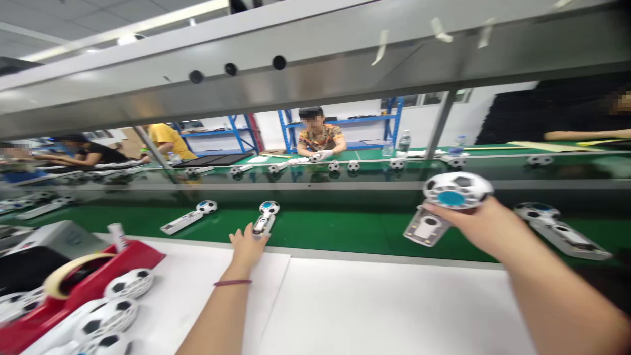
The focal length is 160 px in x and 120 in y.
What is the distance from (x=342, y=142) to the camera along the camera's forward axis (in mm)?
1243

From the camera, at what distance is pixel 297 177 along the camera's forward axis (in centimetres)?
395.6

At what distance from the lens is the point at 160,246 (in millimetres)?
411

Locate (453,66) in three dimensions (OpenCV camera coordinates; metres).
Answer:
(0.627, -0.670, 0.762)

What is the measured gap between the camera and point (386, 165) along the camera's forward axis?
48.62 inches

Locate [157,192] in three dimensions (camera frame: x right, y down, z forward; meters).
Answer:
(-1.438, 0.180, 1.360)

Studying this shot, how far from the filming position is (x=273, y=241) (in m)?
0.43

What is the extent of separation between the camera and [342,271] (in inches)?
12.48

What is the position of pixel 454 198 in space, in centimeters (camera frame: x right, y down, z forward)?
(17.6, 3.5, 21.0)

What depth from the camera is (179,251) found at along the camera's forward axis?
1.283 ft

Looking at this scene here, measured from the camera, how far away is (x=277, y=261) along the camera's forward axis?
348 mm

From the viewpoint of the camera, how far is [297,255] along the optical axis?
0.36 metres
